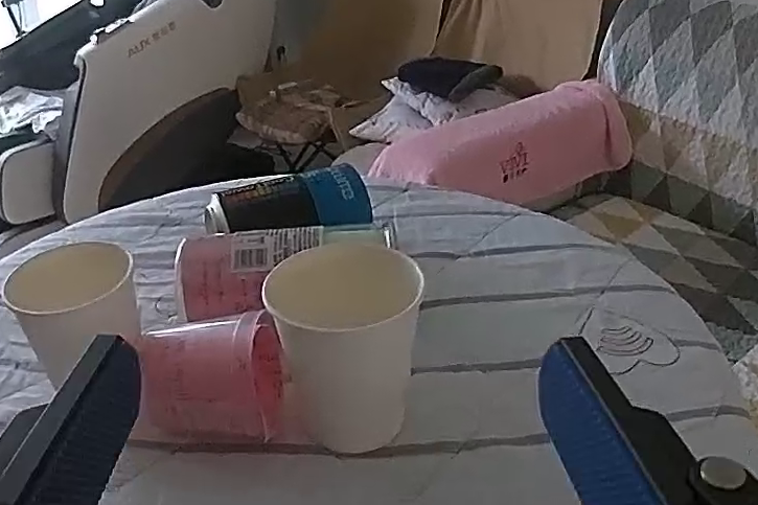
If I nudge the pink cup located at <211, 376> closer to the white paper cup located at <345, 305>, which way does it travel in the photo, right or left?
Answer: Right.
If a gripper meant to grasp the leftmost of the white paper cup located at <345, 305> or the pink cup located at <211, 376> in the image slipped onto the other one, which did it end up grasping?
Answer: The white paper cup.
